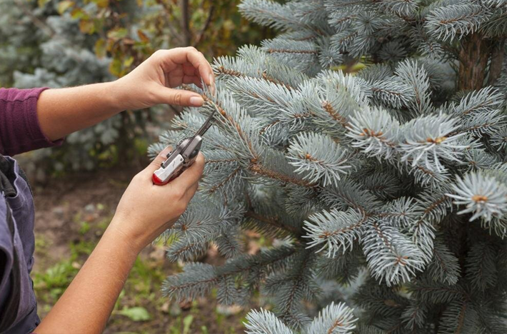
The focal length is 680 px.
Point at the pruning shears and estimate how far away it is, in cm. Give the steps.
Location: (183, 153)
Edges: (158, 185), (218, 107)
Span in pixels = √((218 - 158)² + (185 - 107)²) = 98 px
Physical span ≈ 13.0 cm
Depth = focal length · physical span / span in pixels = 680 · 13.0 / 98 = 90.2 cm
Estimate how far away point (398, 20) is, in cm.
100.2
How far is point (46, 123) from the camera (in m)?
1.127
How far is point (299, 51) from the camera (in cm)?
110.8
